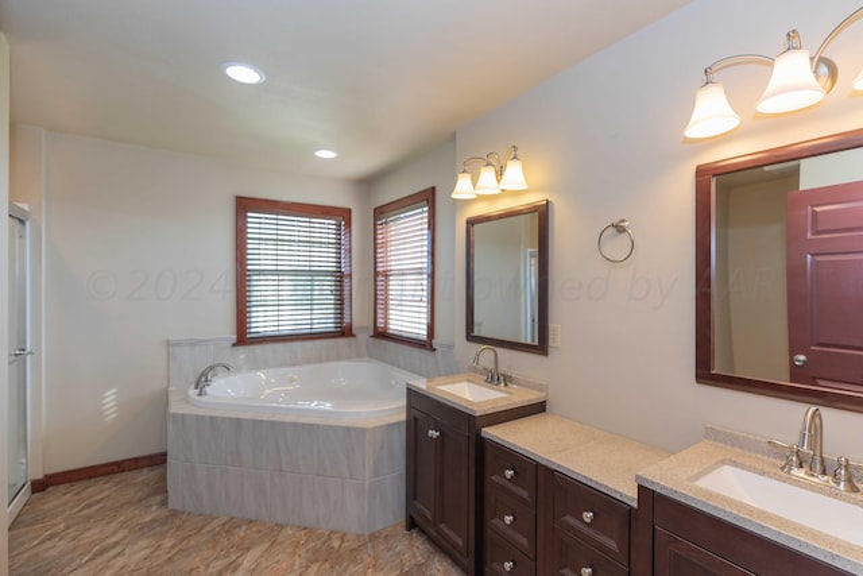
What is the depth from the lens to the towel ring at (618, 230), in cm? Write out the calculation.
Opposite edges: (619, 219), (619, 264)
True size across the view ≈ 20.2 cm
Apparent size = 264 − 219 = 45 px
Focal length ≈ 420 px
Depth = focal length × true size ÷ apparent size = 420 × 20.2 ÷ 45 = 188.5 cm
